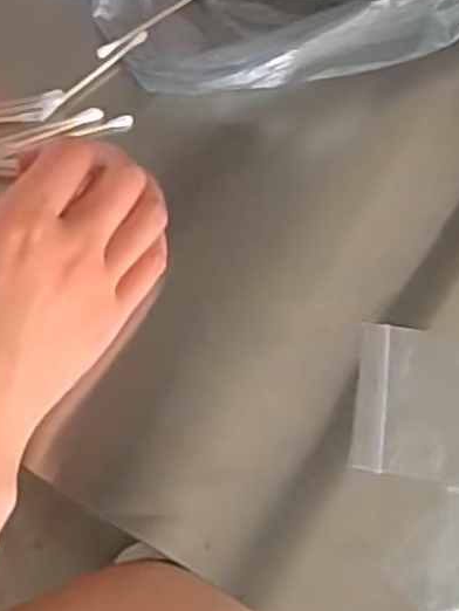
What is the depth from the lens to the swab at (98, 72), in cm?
38.9
